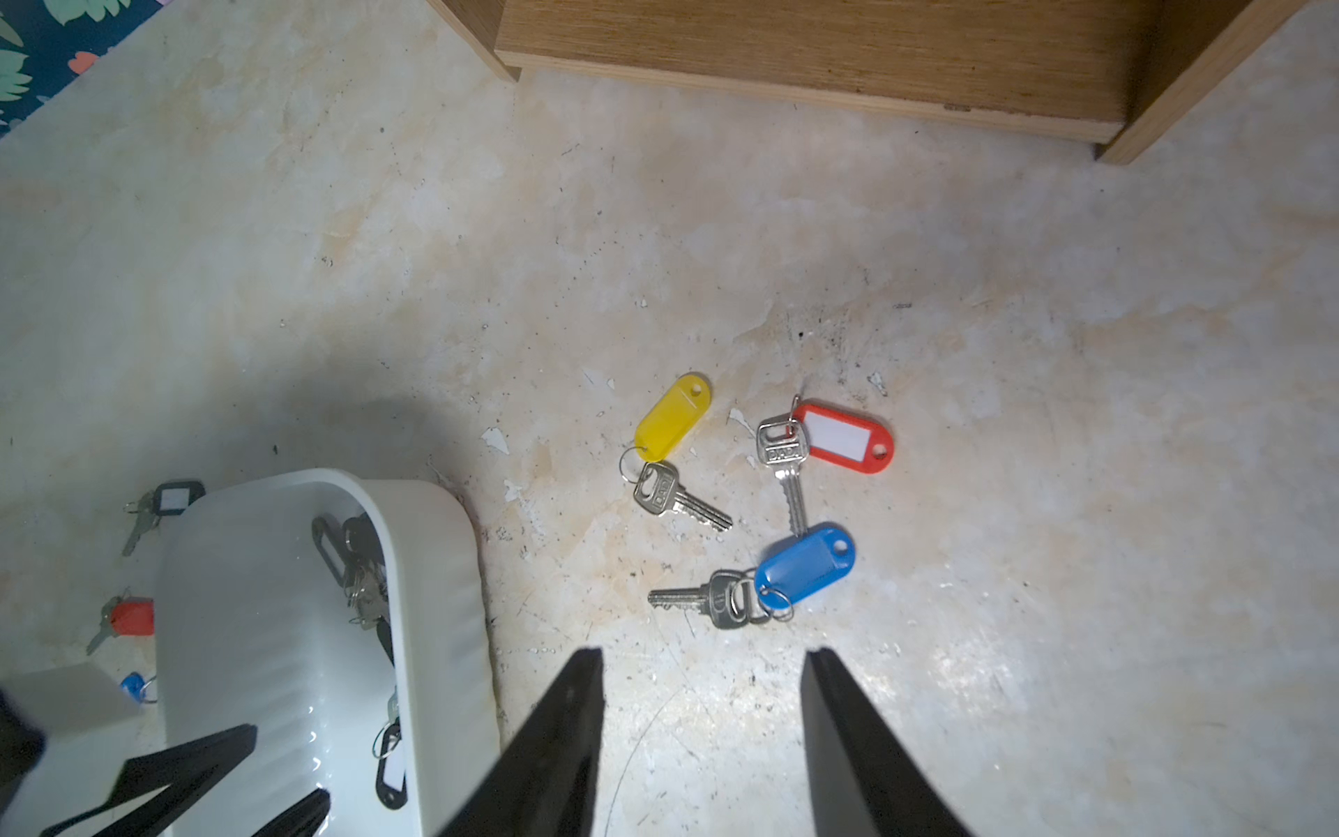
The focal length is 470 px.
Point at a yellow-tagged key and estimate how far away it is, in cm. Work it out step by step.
Position in the image: (685, 402)
Opposite edges: (640, 454), (705, 380)
Size in the image = sqrt((705 - 640)**2 + (454 - 380)**2) = 98 px
True size ~ 4.8 cm
Distance from the camera = focal length * true size / size in the image = 470 * 4.8 / 98 = 23.0 cm
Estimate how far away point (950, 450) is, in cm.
20.4
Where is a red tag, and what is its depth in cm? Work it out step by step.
Position in the image: (848, 440)
Opposite edges: (805, 427), (892, 452)
Size in the image = sqrt((892 - 805)**2 + (452 - 427)**2) = 91 px
True size ~ 3.9 cm
Distance from the camera = focal length * true size / size in the image = 470 * 3.9 / 91 = 20.1 cm
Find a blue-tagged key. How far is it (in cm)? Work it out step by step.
Position in the image: (816, 562)
Opposite edges: (758, 592), (852, 540)
Size in the image = sqrt((852 - 758)**2 + (592 - 540)**2) = 107 px
True size ~ 4.8 cm
Distance from the camera = focal length * true size / size in the image = 470 * 4.8 / 107 = 21.1 cm
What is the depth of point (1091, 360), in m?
0.19
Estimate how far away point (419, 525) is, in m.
0.22
